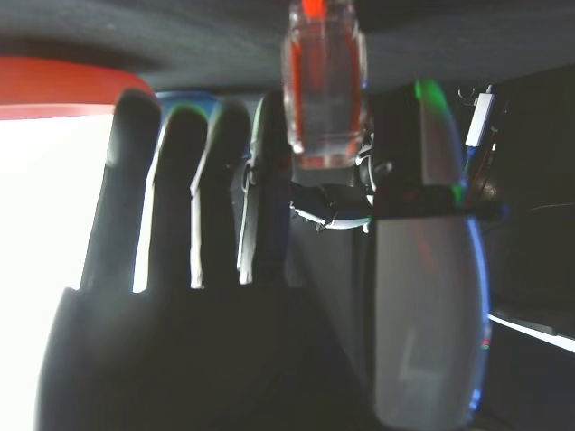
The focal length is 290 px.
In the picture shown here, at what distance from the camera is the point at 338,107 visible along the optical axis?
10.5 cm

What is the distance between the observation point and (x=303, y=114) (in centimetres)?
10.7

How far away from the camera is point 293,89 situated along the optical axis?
10.4 centimetres

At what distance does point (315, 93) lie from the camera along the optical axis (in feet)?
0.336

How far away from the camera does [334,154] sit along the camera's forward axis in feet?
0.407

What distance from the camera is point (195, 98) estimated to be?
308 mm

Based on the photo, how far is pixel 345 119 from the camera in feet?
0.353
